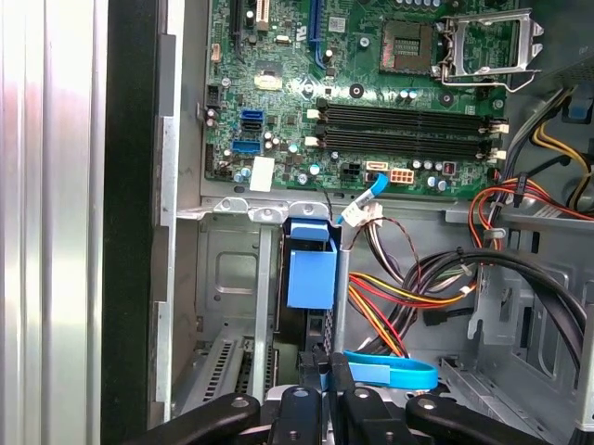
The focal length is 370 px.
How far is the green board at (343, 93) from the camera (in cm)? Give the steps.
True size ≈ 23.2 cm
Edges: (219, 87), (504, 102)
Size in the image = √((504 - 219)² + (102 - 87)²) = 285 px
Depth = focal length × true size / size in the image = 370 × 23.2 / 285 = 30.1 cm
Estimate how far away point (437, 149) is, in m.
0.296
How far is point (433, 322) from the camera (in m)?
0.328
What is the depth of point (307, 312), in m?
0.170
